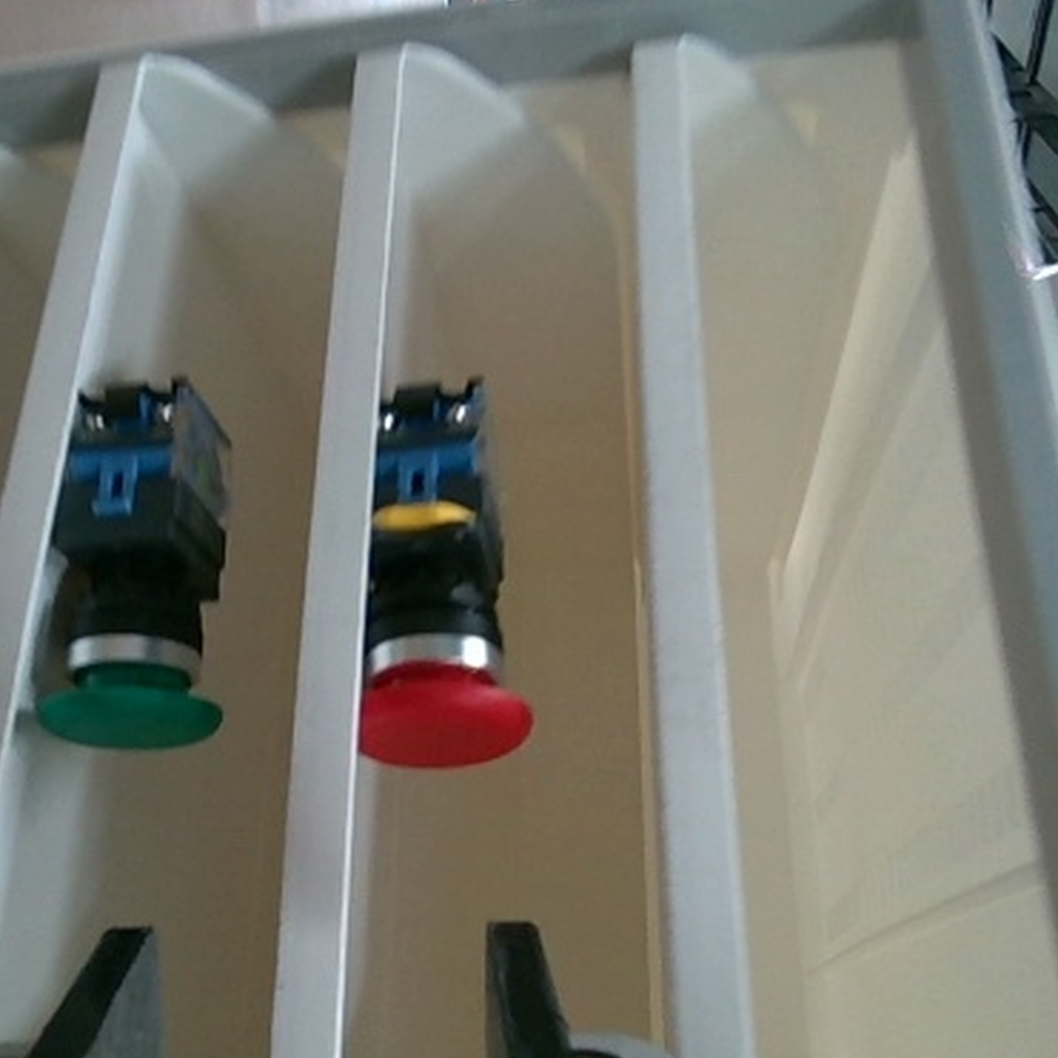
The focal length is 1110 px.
- est. length of the green-capped button: 3 inches
